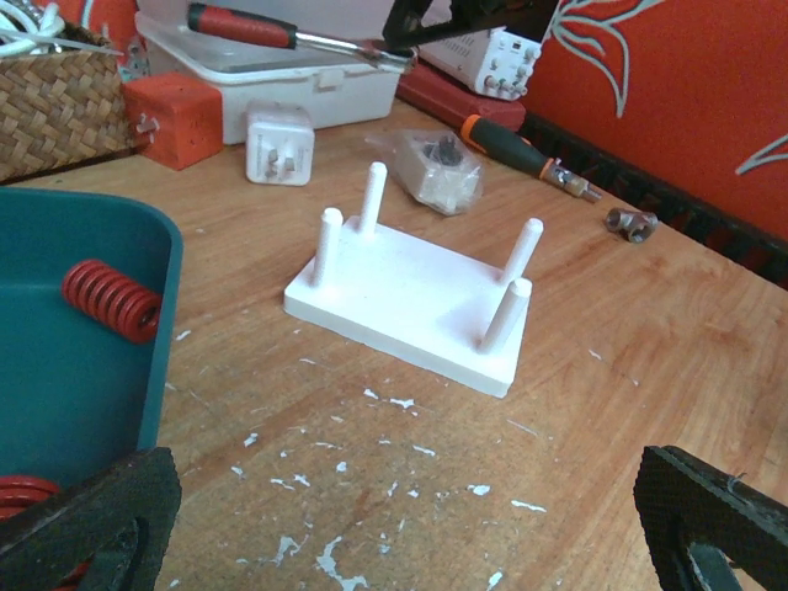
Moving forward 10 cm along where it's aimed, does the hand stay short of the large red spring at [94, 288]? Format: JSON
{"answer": true}
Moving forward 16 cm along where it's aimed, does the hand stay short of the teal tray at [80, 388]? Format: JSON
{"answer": false}
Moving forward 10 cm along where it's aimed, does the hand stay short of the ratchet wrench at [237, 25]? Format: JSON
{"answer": true}
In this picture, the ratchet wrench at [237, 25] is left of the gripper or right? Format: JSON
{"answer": "left"}
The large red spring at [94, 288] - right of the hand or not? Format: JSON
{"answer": false}
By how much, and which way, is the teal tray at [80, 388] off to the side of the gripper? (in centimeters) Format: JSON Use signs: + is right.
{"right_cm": -16.8}
